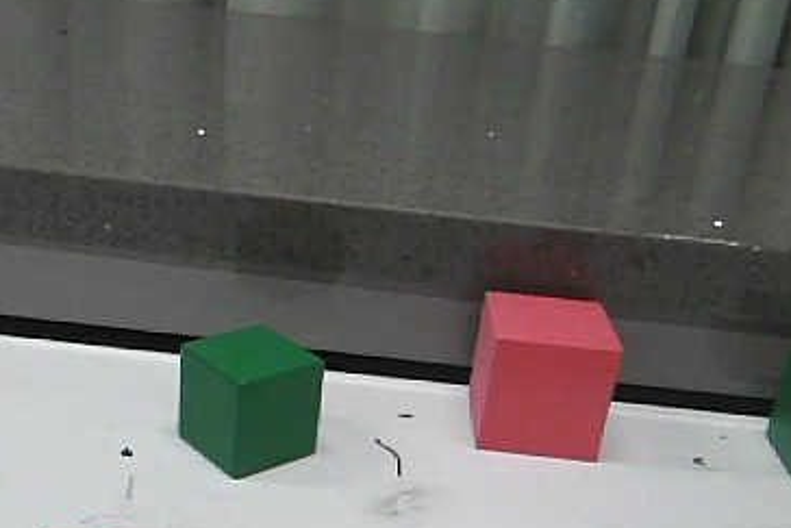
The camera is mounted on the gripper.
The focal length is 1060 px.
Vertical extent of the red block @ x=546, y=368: 6.1 centimetres
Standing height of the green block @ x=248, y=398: 5.0 centimetres
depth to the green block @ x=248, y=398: 46.1 centimetres
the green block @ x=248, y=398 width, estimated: 6.4 centimetres
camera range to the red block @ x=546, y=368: 49.7 centimetres
